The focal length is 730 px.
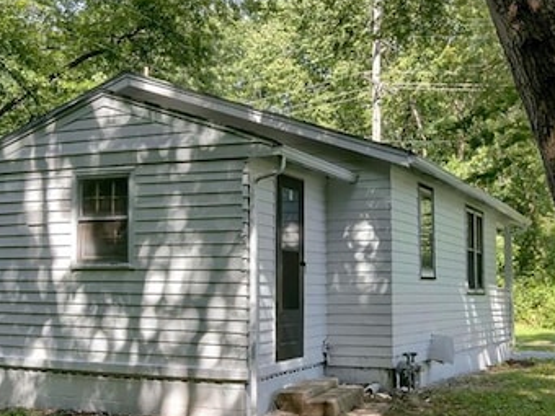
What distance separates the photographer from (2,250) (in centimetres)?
844

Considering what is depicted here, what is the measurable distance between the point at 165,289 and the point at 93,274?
94cm

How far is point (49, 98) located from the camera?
15411mm

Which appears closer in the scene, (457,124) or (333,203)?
(333,203)

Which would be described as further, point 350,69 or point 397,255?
point 350,69

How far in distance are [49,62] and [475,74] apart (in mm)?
9352

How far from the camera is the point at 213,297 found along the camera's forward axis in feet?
24.3

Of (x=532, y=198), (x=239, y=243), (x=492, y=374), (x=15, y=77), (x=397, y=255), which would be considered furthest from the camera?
(x=532, y=198)

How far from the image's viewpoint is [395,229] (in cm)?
944

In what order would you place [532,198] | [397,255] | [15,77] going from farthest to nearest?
[532,198] → [15,77] → [397,255]

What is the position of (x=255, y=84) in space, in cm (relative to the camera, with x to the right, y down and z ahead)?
(-99, -537, 3215)

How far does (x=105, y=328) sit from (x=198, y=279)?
1.27 m

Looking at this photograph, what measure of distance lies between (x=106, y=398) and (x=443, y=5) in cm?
672

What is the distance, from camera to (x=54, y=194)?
8.23 meters

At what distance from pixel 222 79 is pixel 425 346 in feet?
53.9

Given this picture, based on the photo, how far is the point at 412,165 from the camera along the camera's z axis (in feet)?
30.1

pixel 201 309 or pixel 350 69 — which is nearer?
pixel 201 309

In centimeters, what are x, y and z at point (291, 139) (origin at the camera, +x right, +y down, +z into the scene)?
(16, -86, 932)

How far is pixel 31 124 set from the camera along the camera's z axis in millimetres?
8307

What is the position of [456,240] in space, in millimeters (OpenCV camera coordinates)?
(2914, 548, 12342)

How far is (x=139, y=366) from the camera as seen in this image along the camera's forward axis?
7.64 metres

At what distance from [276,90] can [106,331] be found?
78.0 ft

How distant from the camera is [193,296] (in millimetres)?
7502
